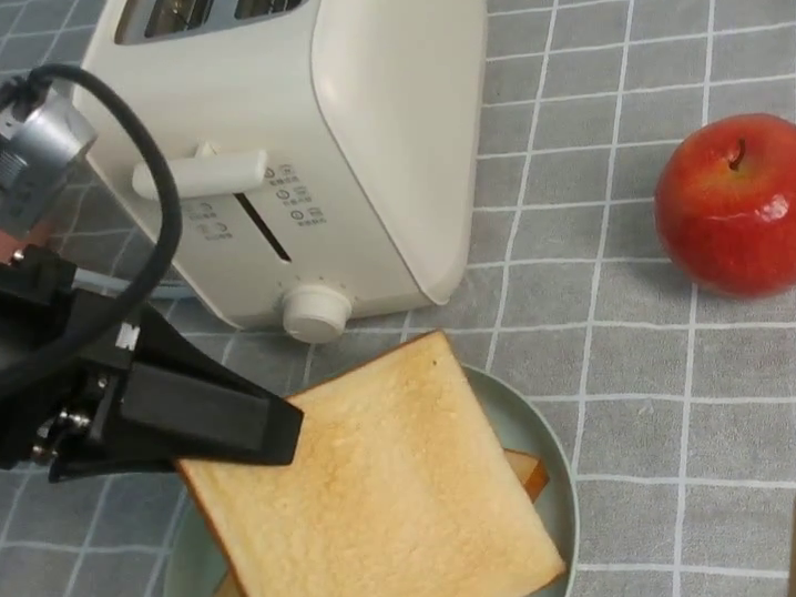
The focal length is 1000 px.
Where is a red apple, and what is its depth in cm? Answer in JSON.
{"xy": [747, 188], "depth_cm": 41.9}
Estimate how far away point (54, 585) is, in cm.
48.6
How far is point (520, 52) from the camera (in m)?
0.613
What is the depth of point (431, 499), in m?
0.387
